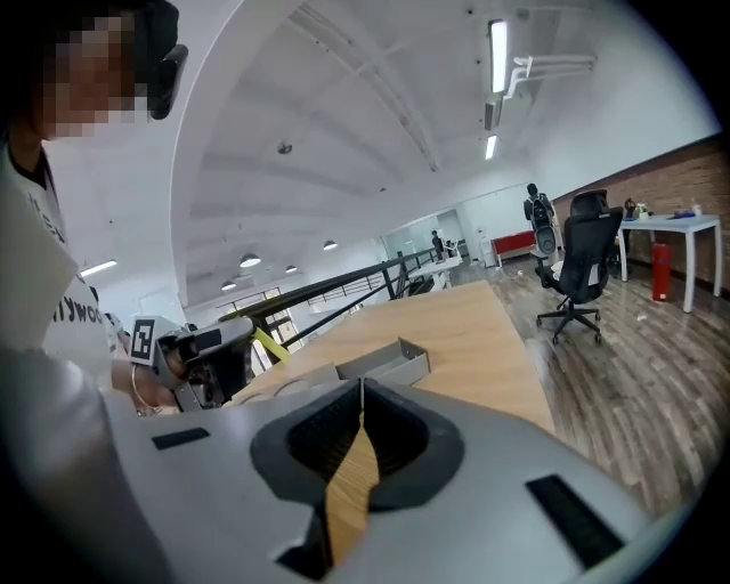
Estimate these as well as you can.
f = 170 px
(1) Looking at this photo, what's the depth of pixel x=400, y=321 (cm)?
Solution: 69.0 cm
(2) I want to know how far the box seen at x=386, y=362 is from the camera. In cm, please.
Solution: 40.6 cm
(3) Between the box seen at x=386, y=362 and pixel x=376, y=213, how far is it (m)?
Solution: 6.486 m
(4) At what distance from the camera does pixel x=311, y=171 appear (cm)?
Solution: 333.8 cm
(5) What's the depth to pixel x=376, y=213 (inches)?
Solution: 238.7 in
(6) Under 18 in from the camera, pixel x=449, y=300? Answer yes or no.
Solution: No
